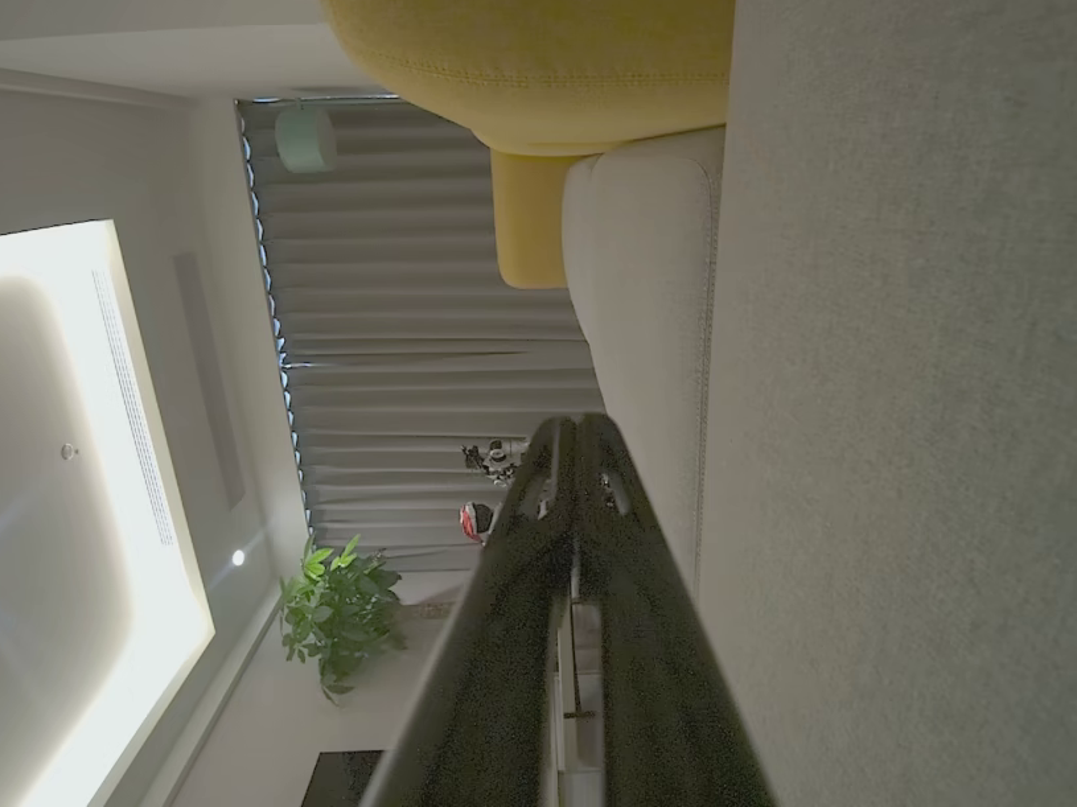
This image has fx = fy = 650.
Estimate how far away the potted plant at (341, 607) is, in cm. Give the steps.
Physical span: about 75.8 cm
Endpoints: (289, 660), (385, 563)
Span in the image = sqrt((385 - 289)^2 + (660 - 563)^2) = 136 px
Distance = focal length * physical span / span in the image = 650 * 75.8 / 136 = 362.3 cm
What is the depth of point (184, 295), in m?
3.510
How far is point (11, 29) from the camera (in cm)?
163.9
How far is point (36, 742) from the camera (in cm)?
256.8
